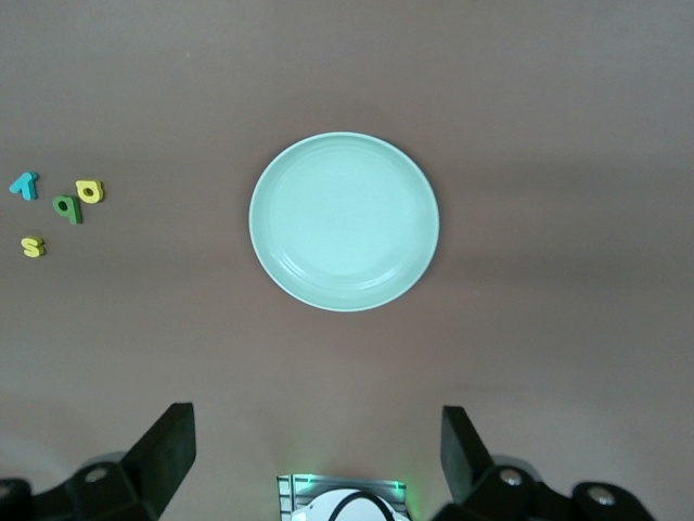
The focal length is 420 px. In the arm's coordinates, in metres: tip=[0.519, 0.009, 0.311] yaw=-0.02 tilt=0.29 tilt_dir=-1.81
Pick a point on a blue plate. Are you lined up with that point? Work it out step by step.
Blue plate: at (343, 219)
Where the gripper would land: (354, 204)
Offset right in the picture ≈ -0.014 m
Offset up in the picture ≈ -0.017 m
Picture right, in the arm's axes = (cos(yaw), sin(yaw)) = (cos(-0.02), sin(-0.02)) = (1.000, -0.020)
Picture up, in the arm's axes = (-sin(yaw), cos(yaw)) = (0.020, 1.000)
Move = offset right · picture right + offset up · picture up = -0.014 · (1.000, -0.020) + (-0.017) · (0.020, 1.000) = (-0.014, -0.017) m
Goal = tip + move = (0.519, 0.009) + (-0.014, -0.017) = (0.505, -0.008) m
Length of the move = √((-0.014)² + (-0.017)²) = 0.022 m
Lined up (within 0.02 m)? 0.022 ≥ 0.02, so no
